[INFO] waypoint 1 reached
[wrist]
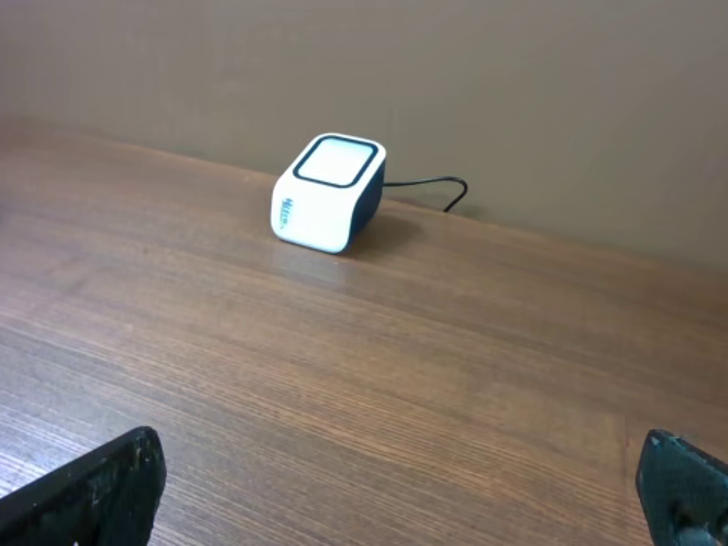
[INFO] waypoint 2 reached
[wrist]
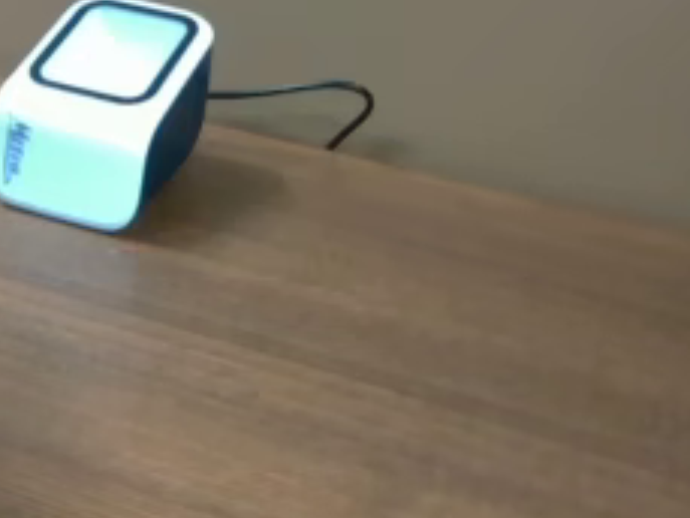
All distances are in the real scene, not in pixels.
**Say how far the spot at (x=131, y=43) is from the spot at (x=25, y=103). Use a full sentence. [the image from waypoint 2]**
The distance of the spot at (x=131, y=43) from the spot at (x=25, y=103) is about 0.070 m.

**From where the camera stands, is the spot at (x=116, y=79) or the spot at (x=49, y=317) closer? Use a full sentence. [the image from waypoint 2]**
Between the spot at (x=116, y=79) and the spot at (x=49, y=317), the one closer to the camera is the spot at (x=49, y=317).

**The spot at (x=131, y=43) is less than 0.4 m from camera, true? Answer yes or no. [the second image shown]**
No

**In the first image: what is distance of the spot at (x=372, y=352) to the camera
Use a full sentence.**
The spot at (x=372, y=352) is at a depth of 0.379 m.

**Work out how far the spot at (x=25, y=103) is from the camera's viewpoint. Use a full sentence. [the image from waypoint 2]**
The spot at (x=25, y=103) sits 0.485 m from the camera.

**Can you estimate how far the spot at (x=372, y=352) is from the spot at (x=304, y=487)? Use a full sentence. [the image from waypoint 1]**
In the real scene, the spot at (x=304, y=487) and the spot at (x=372, y=352) are separated by 0.125 m, point to point.

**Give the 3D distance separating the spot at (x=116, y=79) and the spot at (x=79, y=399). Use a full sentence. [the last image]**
The spot at (x=116, y=79) and the spot at (x=79, y=399) are 0.191 m apart.

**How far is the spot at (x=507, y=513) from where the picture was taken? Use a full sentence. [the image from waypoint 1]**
The range from the camera to the spot at (x=507, y=513) is 0.267 m.

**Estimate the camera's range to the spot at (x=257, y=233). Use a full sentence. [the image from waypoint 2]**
The spot at (x=257, y=233) sits 0.526 m from the camera.

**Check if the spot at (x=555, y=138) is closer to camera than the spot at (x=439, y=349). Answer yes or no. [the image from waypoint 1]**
No

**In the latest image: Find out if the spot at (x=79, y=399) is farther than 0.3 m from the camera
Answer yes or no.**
Yes

